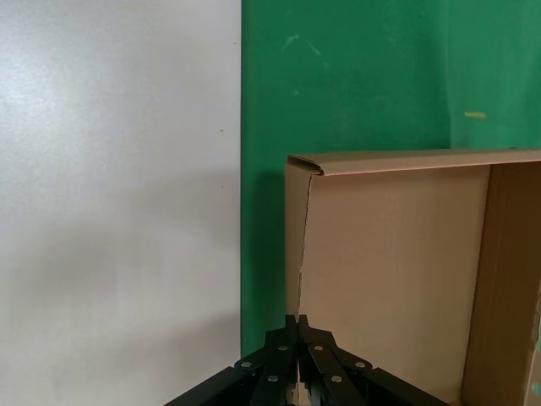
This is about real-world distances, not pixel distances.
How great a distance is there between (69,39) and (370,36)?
0.25 m

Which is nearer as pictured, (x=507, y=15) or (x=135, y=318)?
(x=135, y=318)

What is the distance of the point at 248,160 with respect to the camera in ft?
0.82

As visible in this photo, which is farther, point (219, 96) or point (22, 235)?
point (219, 96)

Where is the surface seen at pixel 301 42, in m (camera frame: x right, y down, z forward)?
(0.024, -0.131, 0.267)

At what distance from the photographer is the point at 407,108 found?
0.35 m

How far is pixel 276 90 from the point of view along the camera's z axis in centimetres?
25.9

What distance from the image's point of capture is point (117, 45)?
195 millimetres

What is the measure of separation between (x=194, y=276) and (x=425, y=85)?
0.32 m

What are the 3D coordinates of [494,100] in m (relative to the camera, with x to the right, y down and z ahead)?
(0.305, -0.144, 0.451)

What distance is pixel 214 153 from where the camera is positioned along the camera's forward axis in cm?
23.6

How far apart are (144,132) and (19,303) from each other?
11.9 centimetres

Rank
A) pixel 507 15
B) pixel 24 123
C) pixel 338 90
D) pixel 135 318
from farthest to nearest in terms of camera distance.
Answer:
1. pixel 507 15
2. pixel 338 90
3. pixel 135 318
4. pixel 24 123

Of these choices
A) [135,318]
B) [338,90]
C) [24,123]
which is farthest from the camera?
[338,90]

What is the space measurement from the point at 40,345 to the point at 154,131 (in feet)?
0.47

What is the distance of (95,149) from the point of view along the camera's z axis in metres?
0.19

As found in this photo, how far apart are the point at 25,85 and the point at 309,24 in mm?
206

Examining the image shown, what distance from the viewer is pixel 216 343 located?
24.8 centimetres

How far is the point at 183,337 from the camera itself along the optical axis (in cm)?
23.4

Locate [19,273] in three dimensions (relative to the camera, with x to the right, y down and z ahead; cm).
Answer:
(-13.8, 3.8, 17.9)

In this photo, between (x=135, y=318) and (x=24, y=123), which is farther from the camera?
(x=135, y=318)

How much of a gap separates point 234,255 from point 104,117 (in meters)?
0.13

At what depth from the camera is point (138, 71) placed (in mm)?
203
